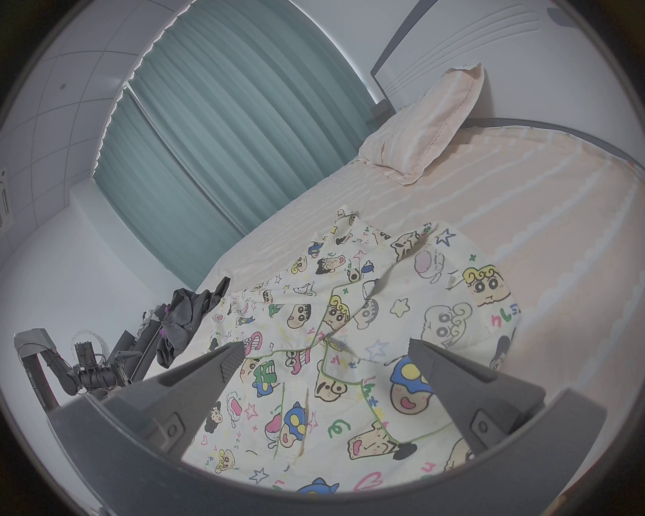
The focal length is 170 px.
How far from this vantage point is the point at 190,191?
4.968 ft

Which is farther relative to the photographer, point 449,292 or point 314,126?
point 314,126

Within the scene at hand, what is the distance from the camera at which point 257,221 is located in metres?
1.74

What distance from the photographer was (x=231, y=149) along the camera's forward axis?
1.31m

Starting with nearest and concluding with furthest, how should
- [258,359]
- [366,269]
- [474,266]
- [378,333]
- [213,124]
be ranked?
[474,266] < [378,333] < [366,269] < [258,359] < [213,124]

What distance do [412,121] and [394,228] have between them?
1.172 feet

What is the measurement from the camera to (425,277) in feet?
0.58

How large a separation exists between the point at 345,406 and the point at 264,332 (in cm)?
20.4

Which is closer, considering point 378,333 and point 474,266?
point 474,266

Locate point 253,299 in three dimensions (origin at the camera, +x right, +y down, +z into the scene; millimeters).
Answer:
(-171, 104, 410)

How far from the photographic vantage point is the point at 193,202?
62.61 inches

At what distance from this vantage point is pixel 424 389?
0.09 metres

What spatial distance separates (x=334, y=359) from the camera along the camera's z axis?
0.513 feet

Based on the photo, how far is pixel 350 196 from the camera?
541 millimetres

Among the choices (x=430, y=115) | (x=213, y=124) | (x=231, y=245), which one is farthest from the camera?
(x=231, y=245)

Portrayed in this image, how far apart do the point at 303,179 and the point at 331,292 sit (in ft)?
4.84

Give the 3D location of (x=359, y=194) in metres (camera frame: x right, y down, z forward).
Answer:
(0.113, -0.193, 0.505)

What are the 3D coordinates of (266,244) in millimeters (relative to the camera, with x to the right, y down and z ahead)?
(-250, -63, 763)

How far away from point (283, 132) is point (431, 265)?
1.58m

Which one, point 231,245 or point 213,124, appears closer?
point 213,124

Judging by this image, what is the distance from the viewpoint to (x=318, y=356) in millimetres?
186

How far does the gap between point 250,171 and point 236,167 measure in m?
0.14

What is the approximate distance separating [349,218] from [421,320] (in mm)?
292
